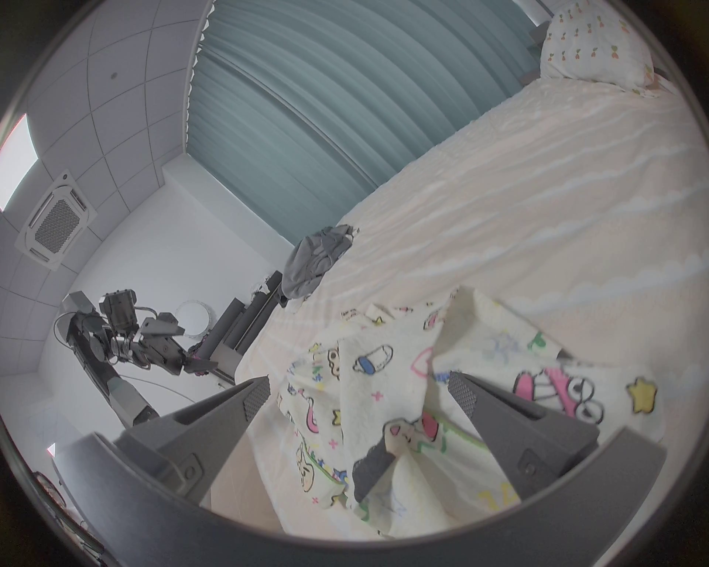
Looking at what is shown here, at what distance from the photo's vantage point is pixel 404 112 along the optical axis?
3.247 feet

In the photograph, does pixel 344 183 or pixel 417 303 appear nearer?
pixel 417 303

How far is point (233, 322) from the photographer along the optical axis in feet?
7.031

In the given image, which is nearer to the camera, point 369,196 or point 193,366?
point 193,366

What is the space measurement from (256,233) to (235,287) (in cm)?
80.1

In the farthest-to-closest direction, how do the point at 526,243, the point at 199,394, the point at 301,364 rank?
the point at 199,394
the point at 301,364
the point at 526,243

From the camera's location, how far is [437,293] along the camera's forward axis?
217 mm

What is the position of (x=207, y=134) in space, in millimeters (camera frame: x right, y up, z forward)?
(-1807, 1841, 1585)

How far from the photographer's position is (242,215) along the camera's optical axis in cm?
233.3

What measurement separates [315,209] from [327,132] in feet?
2.798

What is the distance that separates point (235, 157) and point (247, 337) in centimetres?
219.7

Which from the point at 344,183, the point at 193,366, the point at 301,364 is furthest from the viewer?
the point at 344,183

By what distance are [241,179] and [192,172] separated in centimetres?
93.2

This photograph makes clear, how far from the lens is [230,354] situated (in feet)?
6.976

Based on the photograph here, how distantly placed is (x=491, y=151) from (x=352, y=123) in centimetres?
127.5

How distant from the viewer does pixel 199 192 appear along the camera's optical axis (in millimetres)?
2040

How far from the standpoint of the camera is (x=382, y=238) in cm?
49.4

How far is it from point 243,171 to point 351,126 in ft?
4.928

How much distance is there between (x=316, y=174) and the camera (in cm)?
164.2

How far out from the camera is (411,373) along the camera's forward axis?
0.375 ft

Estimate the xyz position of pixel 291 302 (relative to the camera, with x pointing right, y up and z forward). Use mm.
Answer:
(-245, -71, 728)

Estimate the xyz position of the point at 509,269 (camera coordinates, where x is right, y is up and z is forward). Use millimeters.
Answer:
(151, 14, 155)

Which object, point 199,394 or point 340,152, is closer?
point 340,152
